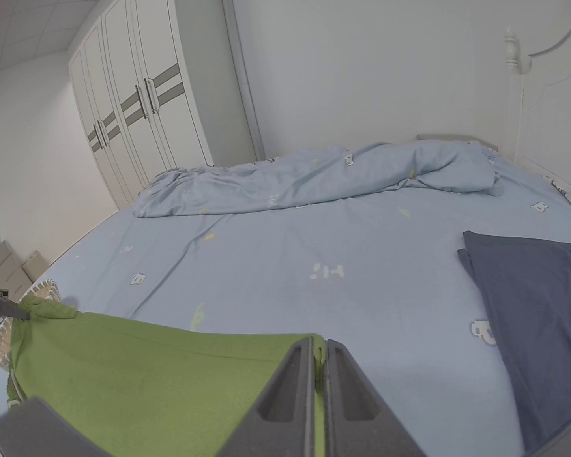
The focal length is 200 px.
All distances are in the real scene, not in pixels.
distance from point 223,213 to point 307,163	291 mm
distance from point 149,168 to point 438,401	1863 mm
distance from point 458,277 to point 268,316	263 mm
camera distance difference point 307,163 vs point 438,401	502 mm
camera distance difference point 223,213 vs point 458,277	365 mm
